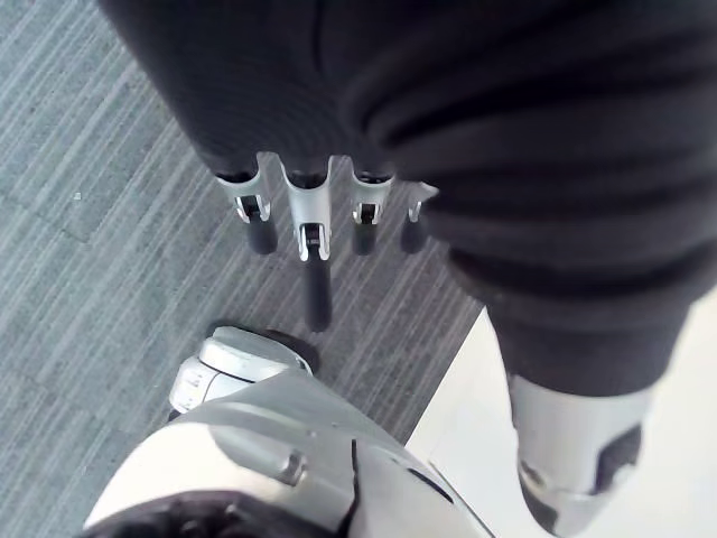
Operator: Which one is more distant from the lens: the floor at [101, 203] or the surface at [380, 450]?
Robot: The floor at [101, 203] is more distant.
